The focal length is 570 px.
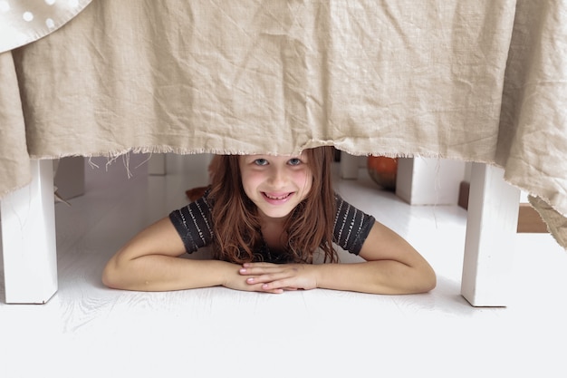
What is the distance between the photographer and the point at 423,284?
1107mm

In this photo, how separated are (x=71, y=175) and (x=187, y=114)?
50.6 inches

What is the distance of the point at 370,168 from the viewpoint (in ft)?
7.88

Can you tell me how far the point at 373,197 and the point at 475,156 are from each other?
1283 mm

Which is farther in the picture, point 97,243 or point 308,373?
point 97,243

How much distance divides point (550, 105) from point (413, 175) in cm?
121

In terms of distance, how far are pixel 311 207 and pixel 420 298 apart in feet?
0.92

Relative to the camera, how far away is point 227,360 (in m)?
0.82

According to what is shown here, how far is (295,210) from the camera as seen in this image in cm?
119

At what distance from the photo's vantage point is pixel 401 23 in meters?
0.86

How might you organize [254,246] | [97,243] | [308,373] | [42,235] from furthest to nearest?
1. [97,243]
2. [254,246]
3. [42,235]
4. [308,373]

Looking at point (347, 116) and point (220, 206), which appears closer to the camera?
point (347, 116)

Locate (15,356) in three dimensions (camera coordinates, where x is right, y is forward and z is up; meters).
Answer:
(-0.38, 0.81, -0.24)

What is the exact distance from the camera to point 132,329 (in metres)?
0.91

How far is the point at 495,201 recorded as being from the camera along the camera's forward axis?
1.01 m

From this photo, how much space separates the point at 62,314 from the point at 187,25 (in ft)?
1.73

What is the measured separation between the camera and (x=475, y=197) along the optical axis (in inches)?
41.4

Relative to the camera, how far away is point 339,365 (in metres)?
0.81

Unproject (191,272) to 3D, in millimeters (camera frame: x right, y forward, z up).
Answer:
(-175, 1085, -159)

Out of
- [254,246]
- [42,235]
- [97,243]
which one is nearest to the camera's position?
[42,235]

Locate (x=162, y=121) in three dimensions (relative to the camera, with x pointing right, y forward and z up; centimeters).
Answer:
(-19, 90, 11)

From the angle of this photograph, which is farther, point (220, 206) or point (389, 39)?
point (220, 206)

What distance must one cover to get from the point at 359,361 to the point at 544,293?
0.54m
